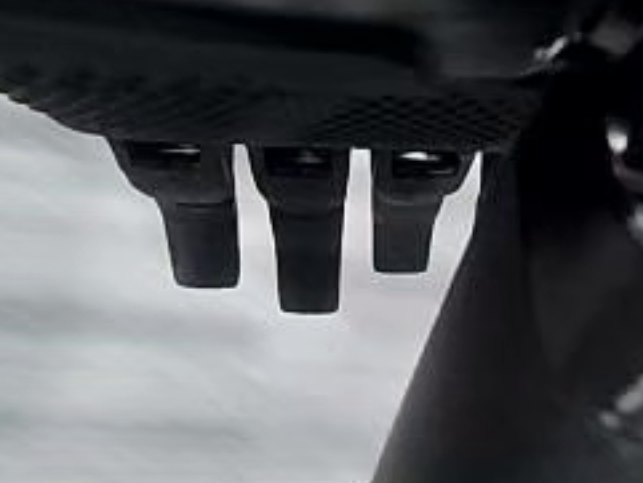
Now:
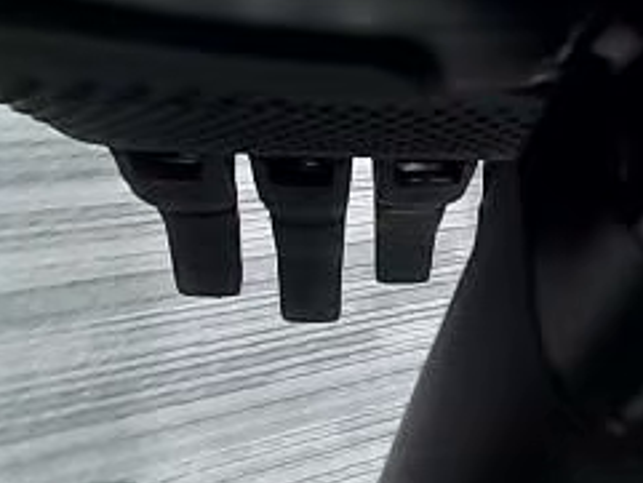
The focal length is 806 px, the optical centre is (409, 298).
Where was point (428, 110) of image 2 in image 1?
on the gripper
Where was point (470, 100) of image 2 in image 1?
on the gripper
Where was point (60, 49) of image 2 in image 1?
on the gripper
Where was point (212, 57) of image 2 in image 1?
on the gripper
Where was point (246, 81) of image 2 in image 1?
on the gripper
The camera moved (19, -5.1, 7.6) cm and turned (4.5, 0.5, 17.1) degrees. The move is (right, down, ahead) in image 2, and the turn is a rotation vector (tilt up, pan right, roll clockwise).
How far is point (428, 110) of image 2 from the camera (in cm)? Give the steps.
Match in image 1: it moves with the camera, so can't triangulate
Estimated depth ≈ 7.3 cm
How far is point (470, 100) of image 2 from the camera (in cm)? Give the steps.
Match in image 1: it moves with the camera, so can't triangulate
Estimated depth ≈ 7.2 cm
